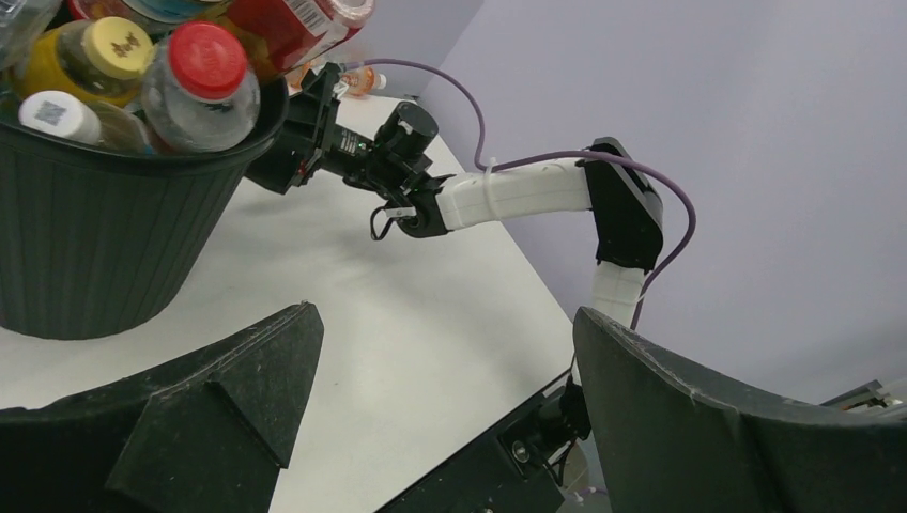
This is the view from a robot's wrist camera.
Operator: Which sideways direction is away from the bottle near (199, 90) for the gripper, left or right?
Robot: right
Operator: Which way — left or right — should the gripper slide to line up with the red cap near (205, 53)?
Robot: left
